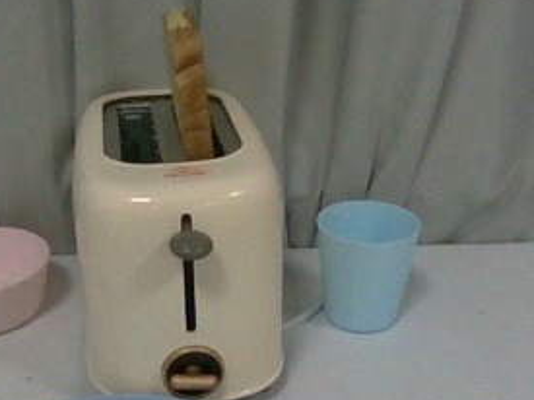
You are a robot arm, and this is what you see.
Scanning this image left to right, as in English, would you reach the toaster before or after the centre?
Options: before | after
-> before
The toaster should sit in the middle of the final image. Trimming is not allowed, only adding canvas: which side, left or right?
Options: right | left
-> left
